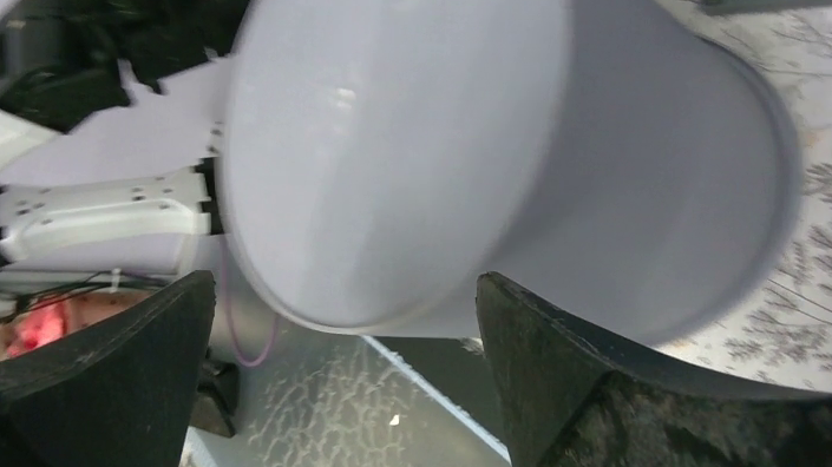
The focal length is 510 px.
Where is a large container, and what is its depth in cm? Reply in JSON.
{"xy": [490, 122], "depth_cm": 15.6}
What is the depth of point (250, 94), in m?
0.263
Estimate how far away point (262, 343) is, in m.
0.705
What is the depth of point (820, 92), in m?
0.306
